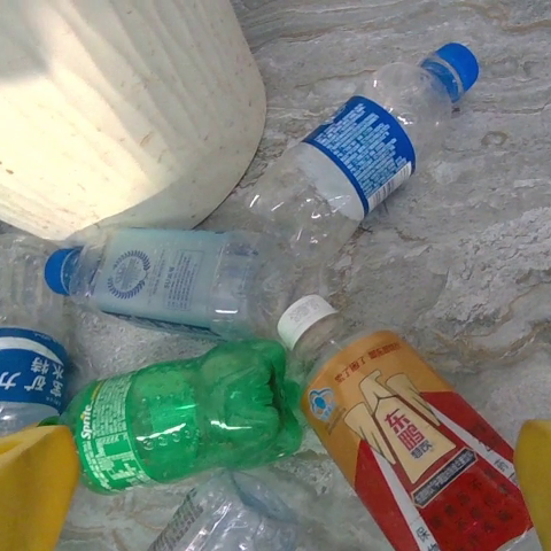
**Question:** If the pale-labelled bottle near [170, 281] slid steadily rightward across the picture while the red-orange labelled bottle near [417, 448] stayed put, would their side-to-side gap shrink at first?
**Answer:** Yes

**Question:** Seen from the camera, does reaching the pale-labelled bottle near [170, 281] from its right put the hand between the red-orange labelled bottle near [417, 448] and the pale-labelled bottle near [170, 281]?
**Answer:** Yes

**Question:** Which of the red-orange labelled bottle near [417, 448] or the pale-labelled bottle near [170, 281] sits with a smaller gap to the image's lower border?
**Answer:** The red-orange labelled bottle

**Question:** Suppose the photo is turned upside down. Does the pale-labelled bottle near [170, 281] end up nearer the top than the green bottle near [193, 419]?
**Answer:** No

